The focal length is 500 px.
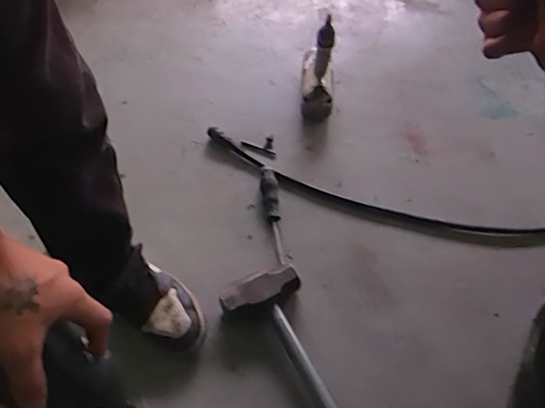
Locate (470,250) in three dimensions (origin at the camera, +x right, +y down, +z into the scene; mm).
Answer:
(350, 83, 919)

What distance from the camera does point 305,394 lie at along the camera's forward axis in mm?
751

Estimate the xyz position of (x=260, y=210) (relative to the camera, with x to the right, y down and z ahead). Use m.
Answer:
(-0.023, 0.012, 0.935)

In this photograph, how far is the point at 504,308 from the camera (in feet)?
2.75

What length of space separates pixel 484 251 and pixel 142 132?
2.300 ft

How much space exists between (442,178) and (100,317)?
792mm

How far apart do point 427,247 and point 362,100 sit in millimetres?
383

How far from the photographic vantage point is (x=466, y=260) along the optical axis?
2.971ft

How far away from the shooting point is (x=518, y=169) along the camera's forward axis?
1028mm

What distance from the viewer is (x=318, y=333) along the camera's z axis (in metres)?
0.83

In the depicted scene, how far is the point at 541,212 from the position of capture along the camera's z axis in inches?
37.35

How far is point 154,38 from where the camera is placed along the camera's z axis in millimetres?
1219

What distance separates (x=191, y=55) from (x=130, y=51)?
0.15 meters

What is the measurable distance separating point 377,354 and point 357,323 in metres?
0.06

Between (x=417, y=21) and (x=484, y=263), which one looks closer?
(x=484, y=263)

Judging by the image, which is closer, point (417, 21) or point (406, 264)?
point (406, 264)

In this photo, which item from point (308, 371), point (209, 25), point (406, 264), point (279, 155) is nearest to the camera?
point (308, 371)

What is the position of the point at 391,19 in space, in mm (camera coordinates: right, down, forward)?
(293, -456, 1268)

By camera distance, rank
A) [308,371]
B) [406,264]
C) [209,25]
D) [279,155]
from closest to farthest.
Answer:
1. [308,371]
2. [406,264]
3. [279,155]
4. [209,25]

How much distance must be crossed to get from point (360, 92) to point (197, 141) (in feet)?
1.27

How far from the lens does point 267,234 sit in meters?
0.91

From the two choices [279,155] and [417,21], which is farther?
[417,21]

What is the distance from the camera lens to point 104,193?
64.3 centimetres
